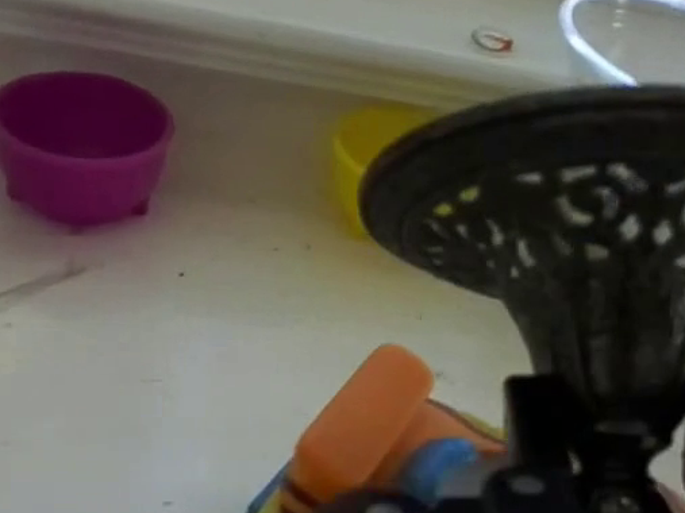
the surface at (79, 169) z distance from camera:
341 mm
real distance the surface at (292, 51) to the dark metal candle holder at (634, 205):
265 mm
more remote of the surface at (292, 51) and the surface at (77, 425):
the surface at (292, 51)
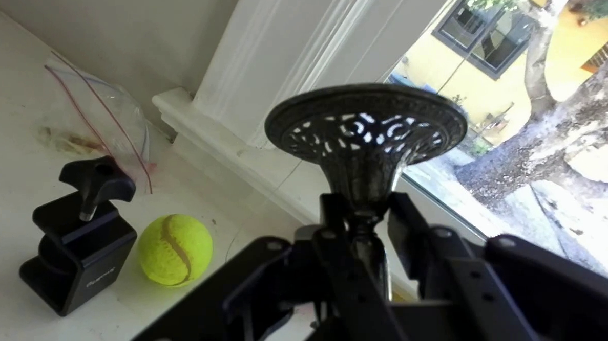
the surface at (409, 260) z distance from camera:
140 mm
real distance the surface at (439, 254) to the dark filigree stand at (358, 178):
54 mm
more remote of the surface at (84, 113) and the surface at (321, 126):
the surface at (84, 113)
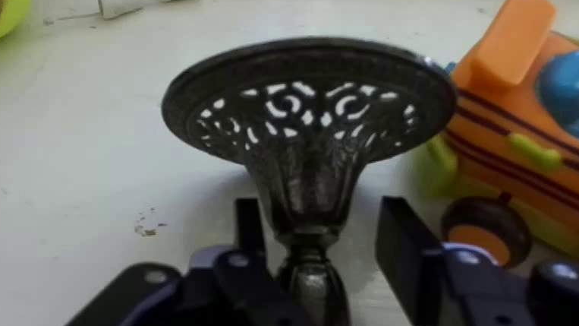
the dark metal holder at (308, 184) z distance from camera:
162 mm
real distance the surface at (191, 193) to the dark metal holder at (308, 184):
73 mm
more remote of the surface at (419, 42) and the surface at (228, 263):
the surface at (419, 42)
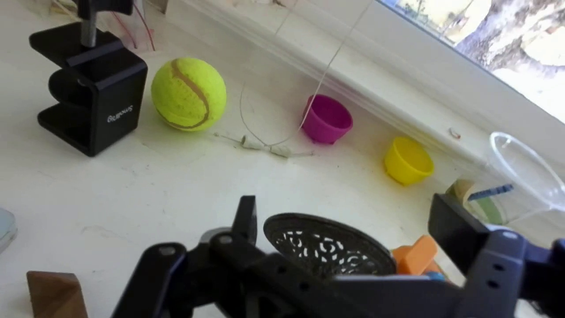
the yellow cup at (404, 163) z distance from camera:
384 mm
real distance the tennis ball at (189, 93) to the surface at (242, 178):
88 mm
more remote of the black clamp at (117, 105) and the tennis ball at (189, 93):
the tennis ball
